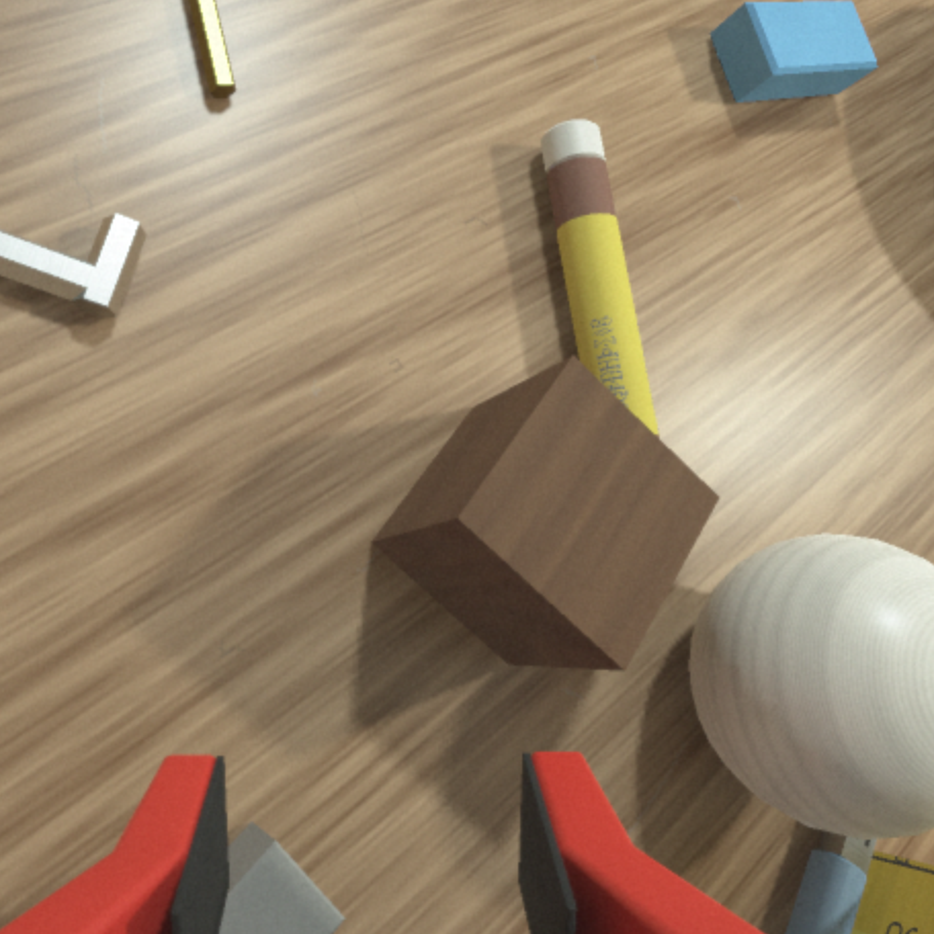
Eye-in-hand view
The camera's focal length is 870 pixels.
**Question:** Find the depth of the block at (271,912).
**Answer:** 133mm.

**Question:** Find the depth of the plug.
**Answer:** 181mm.

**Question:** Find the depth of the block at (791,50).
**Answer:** 234mm.

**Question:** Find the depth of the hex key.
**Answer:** 152mm.

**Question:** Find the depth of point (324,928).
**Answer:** 135mm.

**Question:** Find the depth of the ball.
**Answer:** 147mm.

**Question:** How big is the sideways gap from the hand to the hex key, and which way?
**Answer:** Left: 63mm.

